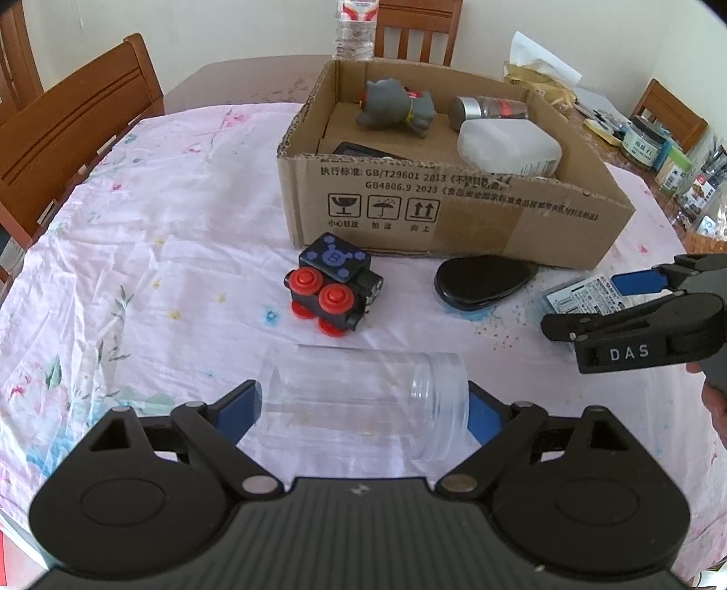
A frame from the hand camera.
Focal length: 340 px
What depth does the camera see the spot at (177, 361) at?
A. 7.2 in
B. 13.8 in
A
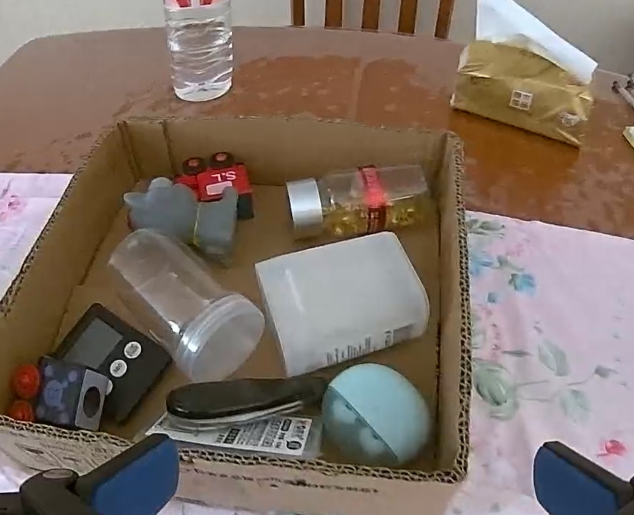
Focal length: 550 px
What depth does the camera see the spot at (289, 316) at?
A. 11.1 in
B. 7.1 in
A
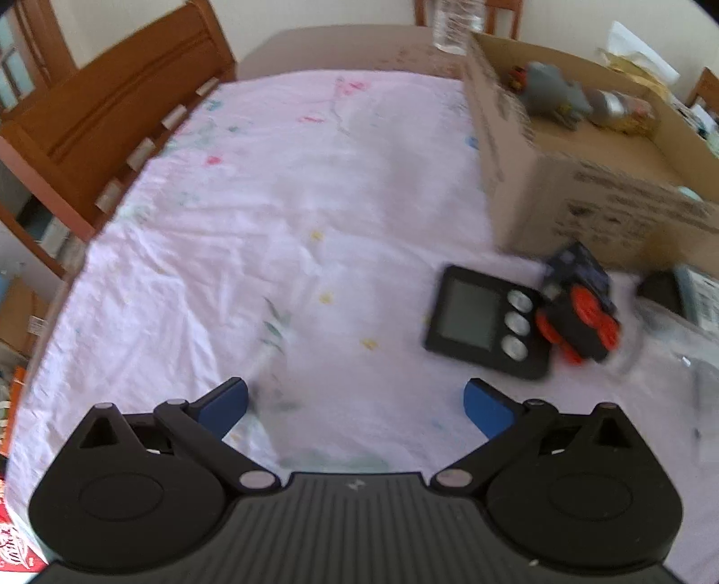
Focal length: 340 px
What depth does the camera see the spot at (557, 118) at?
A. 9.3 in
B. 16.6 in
A
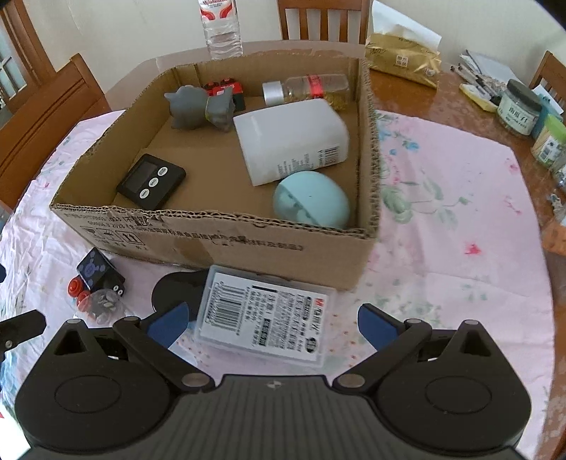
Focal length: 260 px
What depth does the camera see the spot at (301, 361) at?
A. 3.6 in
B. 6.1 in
B
